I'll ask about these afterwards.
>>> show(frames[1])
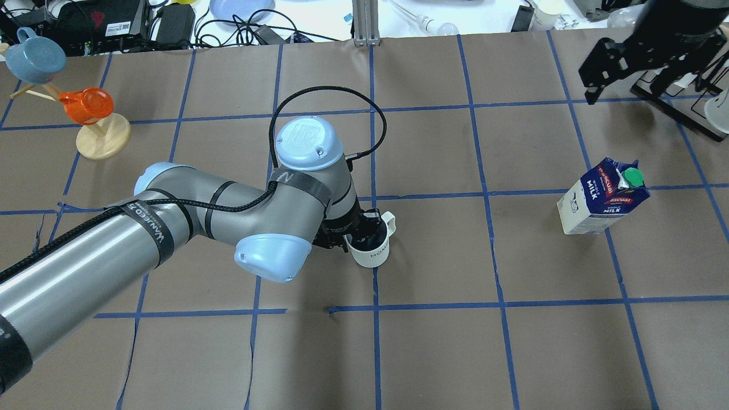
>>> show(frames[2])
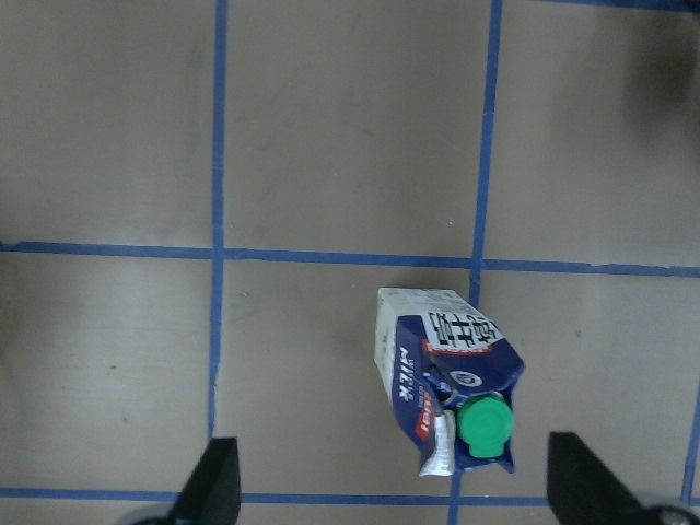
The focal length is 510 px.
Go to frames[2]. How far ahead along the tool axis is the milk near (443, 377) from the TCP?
5 inches
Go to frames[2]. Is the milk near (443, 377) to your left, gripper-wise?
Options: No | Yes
No
